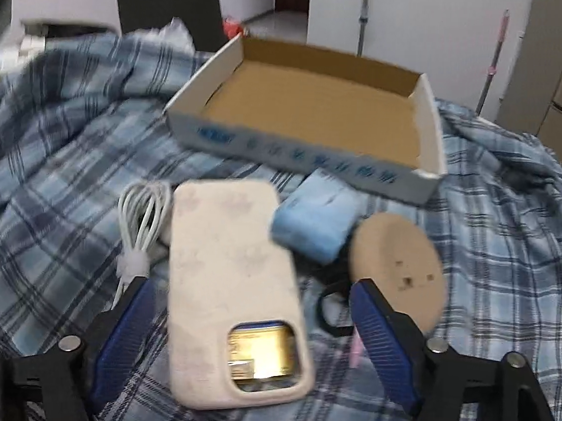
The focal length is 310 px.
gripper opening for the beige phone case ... 7.1 centimeters
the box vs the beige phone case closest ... the beige phone case
